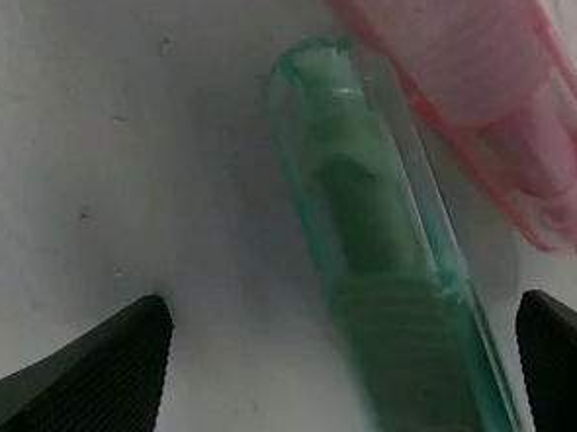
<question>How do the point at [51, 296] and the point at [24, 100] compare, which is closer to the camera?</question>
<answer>the point at [24, 100]</answer>
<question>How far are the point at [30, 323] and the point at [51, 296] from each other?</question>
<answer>0.9 cm</answer>
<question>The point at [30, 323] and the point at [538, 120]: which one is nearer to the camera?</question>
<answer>the point at [538, 120]</answer>
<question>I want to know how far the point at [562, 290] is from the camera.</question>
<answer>15.3 cm</answer>
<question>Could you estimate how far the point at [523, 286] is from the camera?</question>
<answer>15.2 cm</answer>
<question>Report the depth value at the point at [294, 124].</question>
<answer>12.1 cm</answer>
